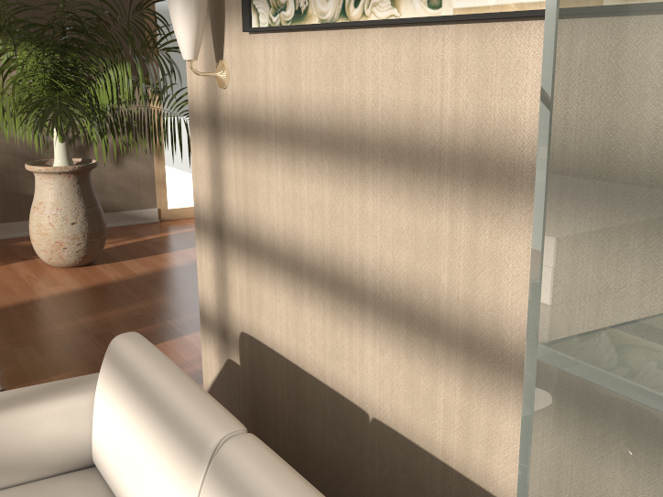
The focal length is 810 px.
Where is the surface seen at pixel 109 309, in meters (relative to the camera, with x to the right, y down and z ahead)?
(-1.31, 0.36, 4.83)

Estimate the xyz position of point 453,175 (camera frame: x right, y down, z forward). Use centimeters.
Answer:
(23, -14, 151)

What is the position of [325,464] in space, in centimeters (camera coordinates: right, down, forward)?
(-2, 57, 211)

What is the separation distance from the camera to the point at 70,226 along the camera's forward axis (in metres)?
5.61

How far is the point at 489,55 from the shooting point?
139cm

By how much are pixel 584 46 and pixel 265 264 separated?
1.88 m

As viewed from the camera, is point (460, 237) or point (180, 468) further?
point (180, 468)

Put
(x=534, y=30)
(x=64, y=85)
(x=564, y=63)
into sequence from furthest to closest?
(x=64, y=85) > (x=534, y=30) > (x=564, y=63)

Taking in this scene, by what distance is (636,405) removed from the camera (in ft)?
1.73

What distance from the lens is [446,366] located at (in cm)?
160

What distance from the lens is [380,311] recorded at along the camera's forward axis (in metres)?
1.79

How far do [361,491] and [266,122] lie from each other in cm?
98

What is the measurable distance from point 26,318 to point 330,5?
3493mm

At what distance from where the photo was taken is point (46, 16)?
6.63 m

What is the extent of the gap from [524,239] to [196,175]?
4.96 ft

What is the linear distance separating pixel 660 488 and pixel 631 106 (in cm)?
28

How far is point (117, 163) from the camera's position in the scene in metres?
7.14

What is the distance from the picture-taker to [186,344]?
166 inches

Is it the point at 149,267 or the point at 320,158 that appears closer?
the point at 320,158

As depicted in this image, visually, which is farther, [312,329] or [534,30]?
[312,329]

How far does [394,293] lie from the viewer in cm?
173

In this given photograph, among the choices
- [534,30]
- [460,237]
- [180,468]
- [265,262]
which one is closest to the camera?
[534,30]

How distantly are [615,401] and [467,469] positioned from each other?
3.67 ft
